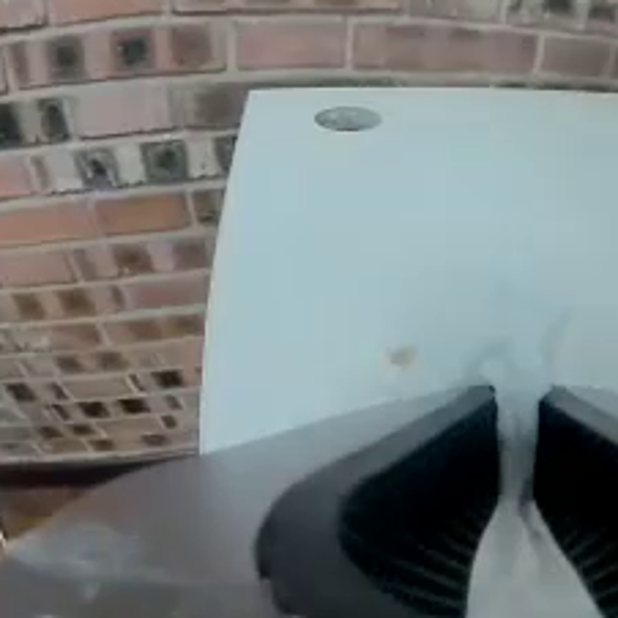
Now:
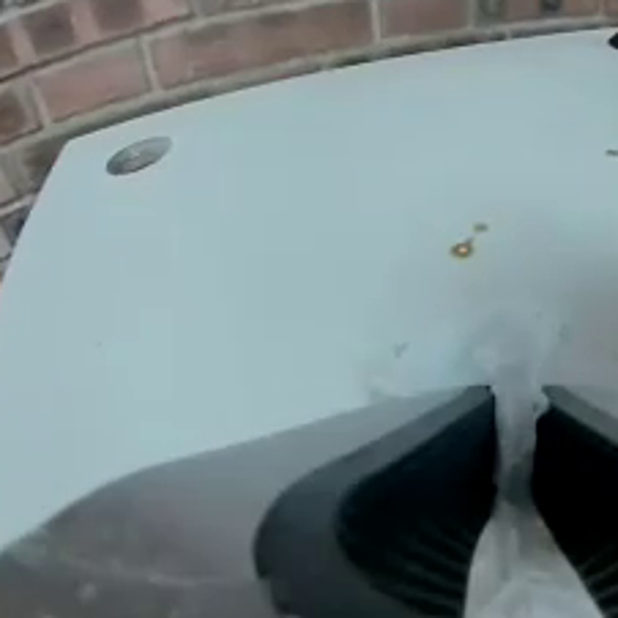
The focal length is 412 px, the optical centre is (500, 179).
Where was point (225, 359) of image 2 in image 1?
[527, 289]
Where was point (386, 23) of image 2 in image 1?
[546, 59]
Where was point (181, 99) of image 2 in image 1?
[369, 81]
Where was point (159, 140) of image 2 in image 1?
[361, 111]
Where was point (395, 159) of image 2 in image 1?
[594, 169]
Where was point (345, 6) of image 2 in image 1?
[520, 38]
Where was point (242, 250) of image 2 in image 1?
[501, 211]
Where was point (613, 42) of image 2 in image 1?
out of view
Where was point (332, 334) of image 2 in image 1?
[608, 281]
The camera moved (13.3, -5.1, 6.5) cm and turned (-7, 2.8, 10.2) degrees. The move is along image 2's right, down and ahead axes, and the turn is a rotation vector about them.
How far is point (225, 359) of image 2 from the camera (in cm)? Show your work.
Match in image 1: (527, 289)
Lens distortion: too large to triangulate
Depth by eye ~ 15.6 cm
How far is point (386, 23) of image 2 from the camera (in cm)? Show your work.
Match in image 1: (546, 59)
Lens distortion: too large to triangulate
Depth by eye ~ 45.4 cm
